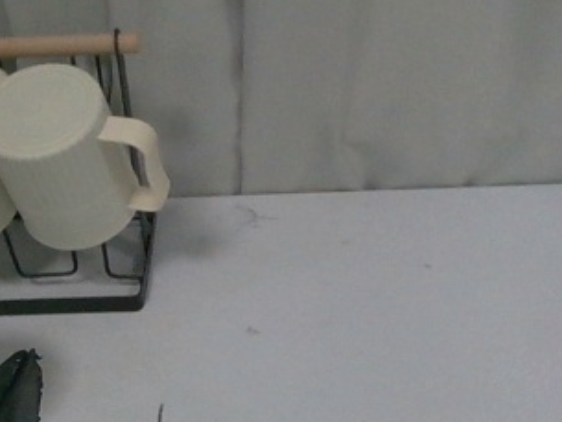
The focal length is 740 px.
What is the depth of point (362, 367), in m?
0.46
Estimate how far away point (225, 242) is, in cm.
57.6
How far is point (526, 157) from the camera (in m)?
0.61
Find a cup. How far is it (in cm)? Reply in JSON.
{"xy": [50, 135], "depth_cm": 41.1}
